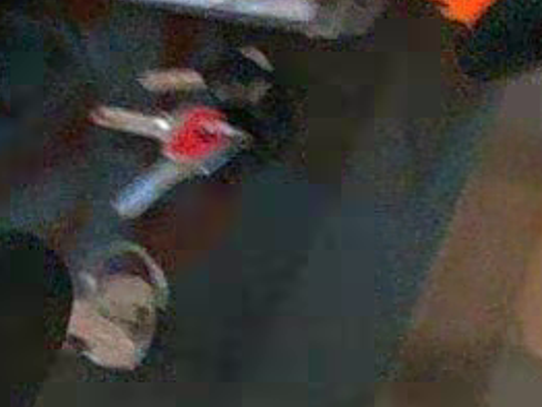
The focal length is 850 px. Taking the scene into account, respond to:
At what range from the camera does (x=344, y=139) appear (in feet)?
0.914

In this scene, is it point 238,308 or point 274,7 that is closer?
point 238,308

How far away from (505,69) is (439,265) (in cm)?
6.4

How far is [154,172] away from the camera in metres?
0.276

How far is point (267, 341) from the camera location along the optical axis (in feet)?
0.826

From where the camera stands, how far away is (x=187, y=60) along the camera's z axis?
0.989ft

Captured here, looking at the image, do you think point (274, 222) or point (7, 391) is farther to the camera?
point (274, 222)

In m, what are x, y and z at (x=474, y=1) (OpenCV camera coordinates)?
(0.069, -0.069, 0.289)

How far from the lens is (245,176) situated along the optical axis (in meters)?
0.277

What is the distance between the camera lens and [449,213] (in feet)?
0.867

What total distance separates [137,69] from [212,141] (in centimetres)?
5.0

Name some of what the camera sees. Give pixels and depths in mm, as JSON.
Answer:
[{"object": "silver key", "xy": [114, 308], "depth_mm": 257}]

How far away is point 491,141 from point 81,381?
6.03 inches

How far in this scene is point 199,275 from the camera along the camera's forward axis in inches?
10.34

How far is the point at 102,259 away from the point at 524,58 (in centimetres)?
14.0

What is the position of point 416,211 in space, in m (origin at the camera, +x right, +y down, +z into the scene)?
(0.046, 0.003, 0.265)

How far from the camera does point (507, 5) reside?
0.724ft
